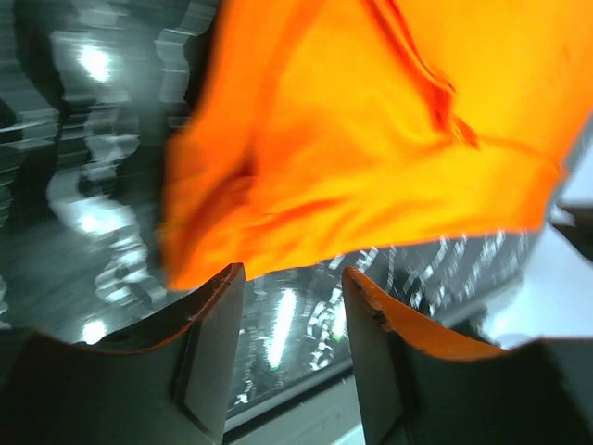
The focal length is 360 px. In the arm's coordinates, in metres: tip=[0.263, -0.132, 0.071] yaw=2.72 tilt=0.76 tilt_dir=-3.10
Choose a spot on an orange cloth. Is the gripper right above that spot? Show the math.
Orange cloth: pixel (357, 124)
Spot straight below the gripper: (231, 225)
Error right in the image ≈ 0.087 m
Error up in the image ≈ 0.036 m
Image right, in the arm's axes = (cos(yaw), sin(yaw)) = (cos(2.72), sin(2.72)) = (-0.912, 0.409)
Image up, in the arm's axes = (-sin(yaw), cos(yaw)) = (-0.409, -0.912)
Move = error right × image right + error up × image up = 0.087 × (-0.912, 0.409) + 0.036 × (-0.409, -0.912) = (-0.094, 0.003) m
New position = tip + move = (0.263, -0.132) + (-0.094, 0.003) = (0.169, -0.129) m
Distance to move = √((-0.094)² + 0.003²) = 0.094 m
Lined up (within 0.02 m)? 0.094 ≥ 0.02, so no
